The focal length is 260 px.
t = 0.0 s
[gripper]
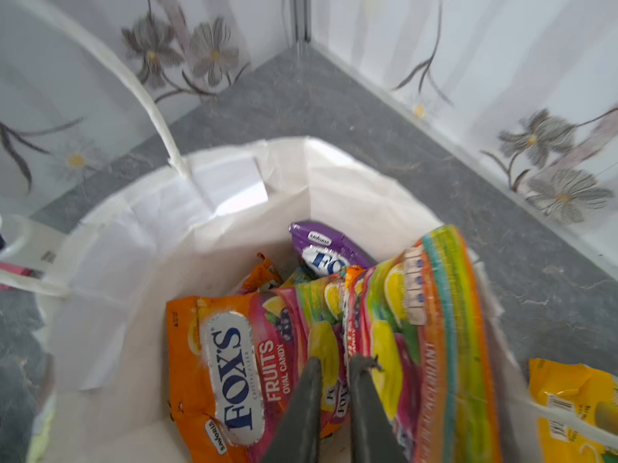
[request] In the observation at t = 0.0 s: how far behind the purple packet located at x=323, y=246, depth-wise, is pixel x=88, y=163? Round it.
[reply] My estimate is 22 cm.
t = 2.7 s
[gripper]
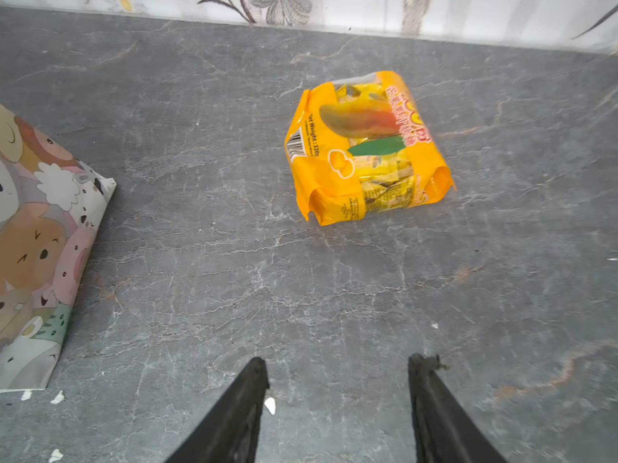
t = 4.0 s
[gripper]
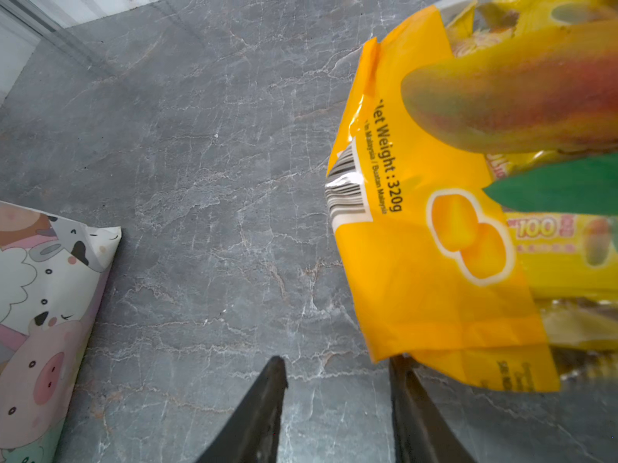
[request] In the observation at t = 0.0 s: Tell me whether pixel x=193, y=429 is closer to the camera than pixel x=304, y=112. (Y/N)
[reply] Y
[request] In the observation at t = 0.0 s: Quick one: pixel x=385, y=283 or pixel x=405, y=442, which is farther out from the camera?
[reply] Pixel x=385, y=283 is further away.
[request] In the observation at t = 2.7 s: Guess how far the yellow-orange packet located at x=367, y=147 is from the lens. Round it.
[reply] 25 cm, roughly.
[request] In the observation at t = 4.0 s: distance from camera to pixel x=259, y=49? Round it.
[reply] 25 cm from the camera.
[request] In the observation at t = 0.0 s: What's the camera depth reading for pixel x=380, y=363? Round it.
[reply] 14 cm.
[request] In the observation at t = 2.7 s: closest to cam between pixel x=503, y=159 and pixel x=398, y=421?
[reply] Pixel x=398, y=421 is closest.
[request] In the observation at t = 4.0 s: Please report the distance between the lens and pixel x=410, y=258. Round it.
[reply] Close to 9 cm.
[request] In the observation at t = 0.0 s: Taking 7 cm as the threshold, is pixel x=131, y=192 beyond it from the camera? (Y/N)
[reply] Y
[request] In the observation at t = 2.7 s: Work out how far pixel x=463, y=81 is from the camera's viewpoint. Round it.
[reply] Around 34 cm.
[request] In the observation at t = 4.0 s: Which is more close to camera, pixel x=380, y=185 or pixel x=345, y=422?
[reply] Pixel x=380, y=185 is in front.
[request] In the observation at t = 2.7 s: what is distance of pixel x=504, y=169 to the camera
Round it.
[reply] Close to 29 cm.
